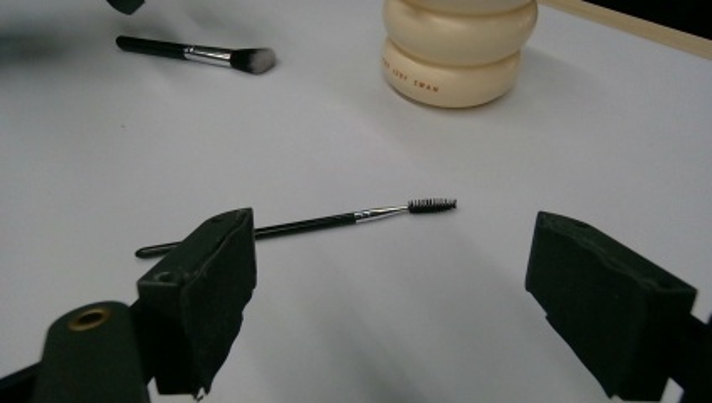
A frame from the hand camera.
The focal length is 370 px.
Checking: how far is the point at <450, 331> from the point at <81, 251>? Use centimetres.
Looks like 19.3 centimetres.
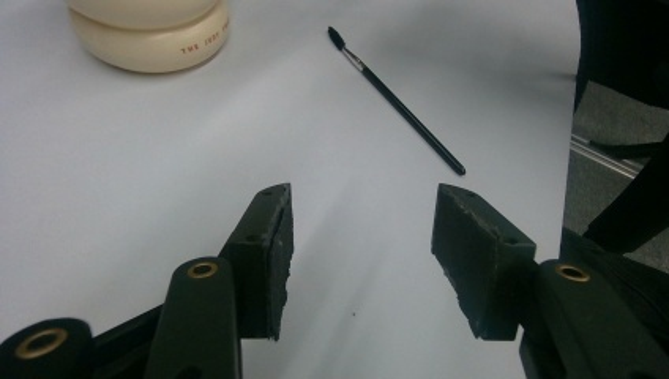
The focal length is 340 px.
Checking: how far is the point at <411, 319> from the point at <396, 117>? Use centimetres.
Looks like 14.3 centimetres.
